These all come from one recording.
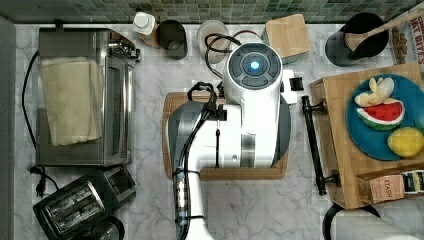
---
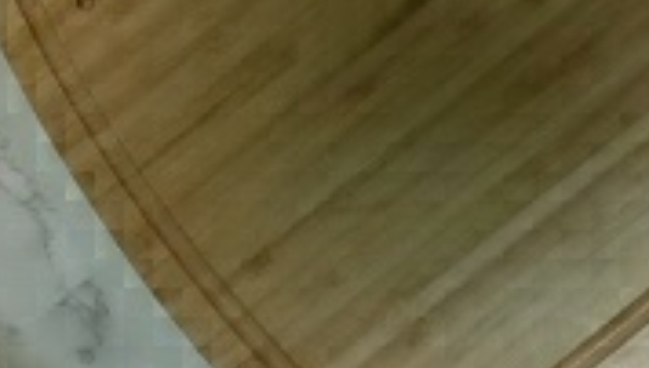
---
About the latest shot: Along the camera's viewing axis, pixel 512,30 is 43.2 cm out.
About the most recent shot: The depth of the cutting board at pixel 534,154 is 42.6 cm.
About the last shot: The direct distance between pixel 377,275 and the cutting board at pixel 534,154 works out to 7.6 cm.
